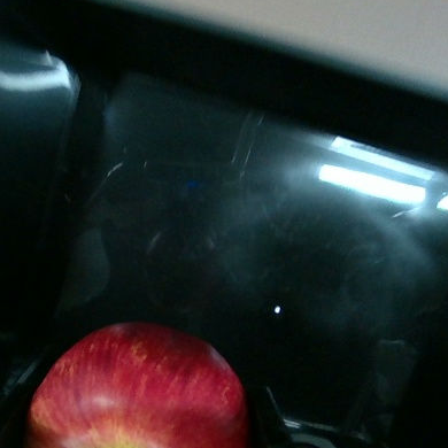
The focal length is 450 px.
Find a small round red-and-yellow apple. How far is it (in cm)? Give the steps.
Position in the image: (138, 437)
Endpoints: (28, 421), (247, 421)
Size in pixels = 247 - 28 = 219 px
Physical size ≈ 6.7 cm
Depth = focal length * physical size / size in pixels = 450 * 6.7 / 219 = 13.8 cm
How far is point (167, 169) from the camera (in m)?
0.257
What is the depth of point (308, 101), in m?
0.205
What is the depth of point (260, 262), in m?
0.263
